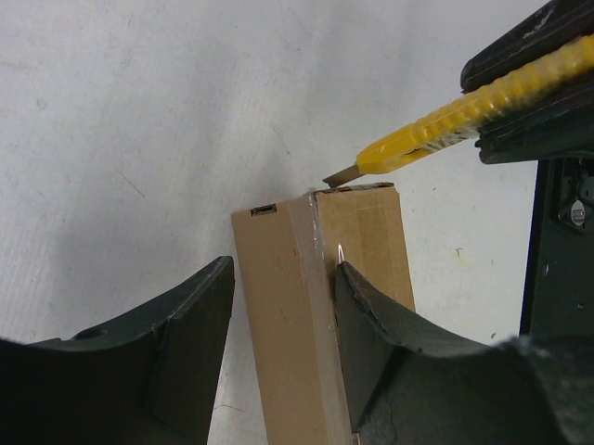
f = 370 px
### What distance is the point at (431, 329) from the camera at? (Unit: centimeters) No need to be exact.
It's roughly 8 centimeters from the lens.

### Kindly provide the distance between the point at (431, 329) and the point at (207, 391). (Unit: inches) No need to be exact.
The distance is about 3 inches.

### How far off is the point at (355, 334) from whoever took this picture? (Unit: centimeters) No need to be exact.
10 centimeters.

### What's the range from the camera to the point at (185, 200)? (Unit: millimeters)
218 millimeters or so.

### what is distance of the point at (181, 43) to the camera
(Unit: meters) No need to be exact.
Close to 0.22 meters.

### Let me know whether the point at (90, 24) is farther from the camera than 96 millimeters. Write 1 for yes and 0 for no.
1

